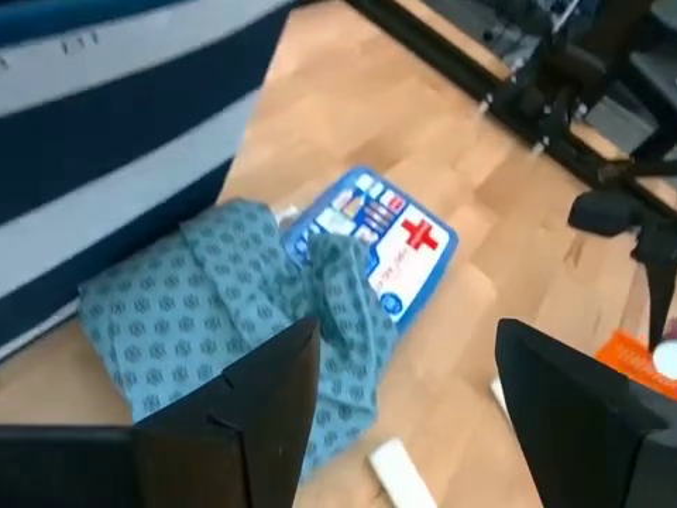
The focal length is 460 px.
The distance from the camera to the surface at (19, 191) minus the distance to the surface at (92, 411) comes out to -0.112 m.
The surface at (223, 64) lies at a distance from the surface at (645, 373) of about 0.523 m.
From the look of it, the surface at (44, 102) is 0.169 m from the camera.
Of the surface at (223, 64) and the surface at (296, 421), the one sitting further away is the surface at (223, 64).
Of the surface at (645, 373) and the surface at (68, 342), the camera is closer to the surface at (68, 342).
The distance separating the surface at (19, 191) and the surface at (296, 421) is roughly 0.176 m.
